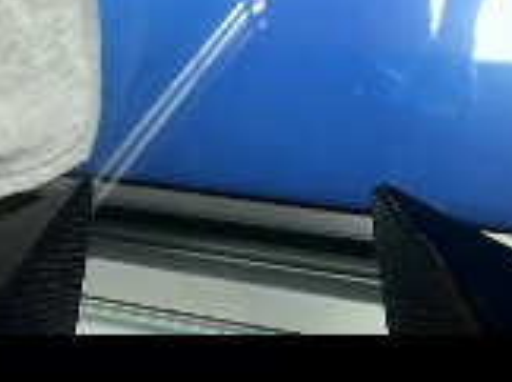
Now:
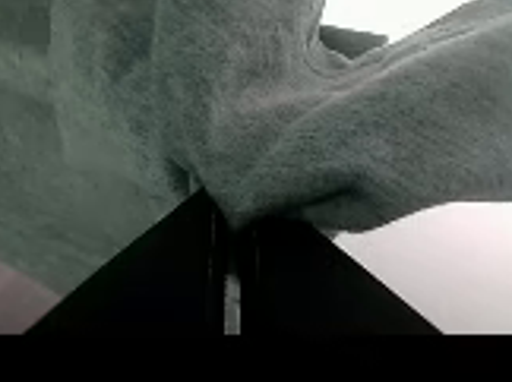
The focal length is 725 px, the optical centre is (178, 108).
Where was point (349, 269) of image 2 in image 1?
on the gripper
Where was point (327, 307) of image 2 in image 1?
on the gripper
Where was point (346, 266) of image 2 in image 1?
on the gripper
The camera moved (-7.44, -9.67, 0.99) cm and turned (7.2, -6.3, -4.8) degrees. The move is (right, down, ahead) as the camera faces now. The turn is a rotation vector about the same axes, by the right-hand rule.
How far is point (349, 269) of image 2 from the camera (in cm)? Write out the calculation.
Same point in image 1: it moves with the camera, so can't triangulate
Estimated depth ≈ 12.4 cm
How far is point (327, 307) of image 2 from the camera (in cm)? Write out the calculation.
Same point in image 1: it moves with the camera, so can't triangulate
Estimated depth ≈ 10.9 cm
